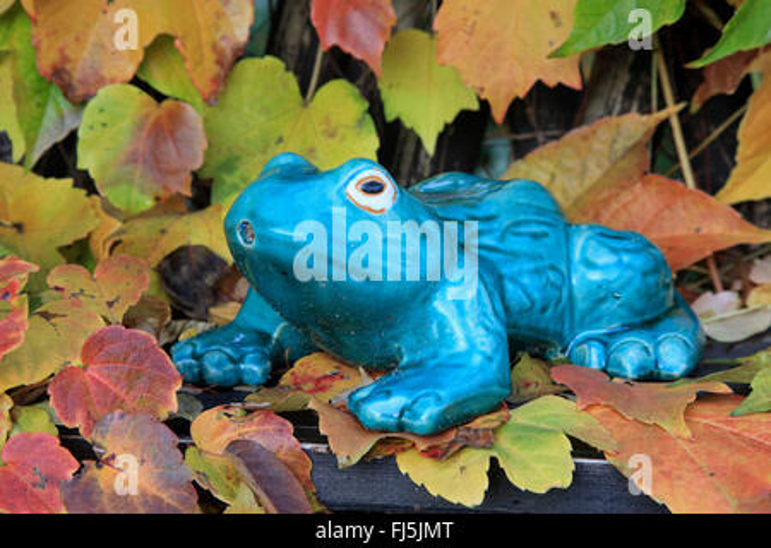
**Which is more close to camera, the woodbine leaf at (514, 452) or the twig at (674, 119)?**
woodbine leaf

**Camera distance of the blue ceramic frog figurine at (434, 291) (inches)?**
21.1

